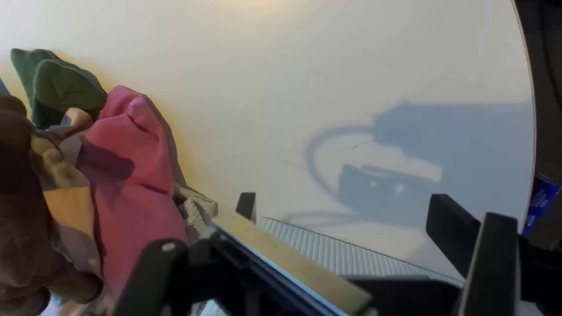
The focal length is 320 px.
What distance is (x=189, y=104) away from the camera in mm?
334

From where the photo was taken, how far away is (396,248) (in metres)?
0.358

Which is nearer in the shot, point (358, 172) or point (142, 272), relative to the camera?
point (142, 272)

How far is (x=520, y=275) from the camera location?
8.8 cm

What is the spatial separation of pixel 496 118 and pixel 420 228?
13.1 centimetres

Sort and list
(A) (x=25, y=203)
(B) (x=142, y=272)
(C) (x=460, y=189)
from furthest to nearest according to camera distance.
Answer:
(C) (x=460, y=189), (A) (x=25, y=203), (B) (x=142, y=272)

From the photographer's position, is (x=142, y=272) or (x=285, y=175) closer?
(x=142, y=272)

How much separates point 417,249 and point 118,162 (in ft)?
1.078

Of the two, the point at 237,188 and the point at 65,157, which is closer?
the point at 65,157

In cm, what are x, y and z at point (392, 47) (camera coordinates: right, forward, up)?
(9.5, 27.8, 9.7)

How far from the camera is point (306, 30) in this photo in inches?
11.24

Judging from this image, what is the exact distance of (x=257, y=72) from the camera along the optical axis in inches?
12.13

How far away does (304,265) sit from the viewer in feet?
0.294

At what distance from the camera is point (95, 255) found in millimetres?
313

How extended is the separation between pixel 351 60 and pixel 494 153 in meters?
0.158

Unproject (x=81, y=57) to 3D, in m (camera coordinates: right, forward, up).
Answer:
(-0.209, 0.335, 0.106)

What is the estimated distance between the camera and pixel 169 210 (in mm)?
331

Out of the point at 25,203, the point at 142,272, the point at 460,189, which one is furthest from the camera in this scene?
the point at 460,189

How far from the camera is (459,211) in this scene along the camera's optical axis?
0.455 ft

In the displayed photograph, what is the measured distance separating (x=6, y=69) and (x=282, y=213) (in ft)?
1.131

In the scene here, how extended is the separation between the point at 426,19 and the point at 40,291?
0.403m

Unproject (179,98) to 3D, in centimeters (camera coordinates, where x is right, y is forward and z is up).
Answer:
(-10.6, 33.3, 6.3)

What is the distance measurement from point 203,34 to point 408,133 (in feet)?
0.706
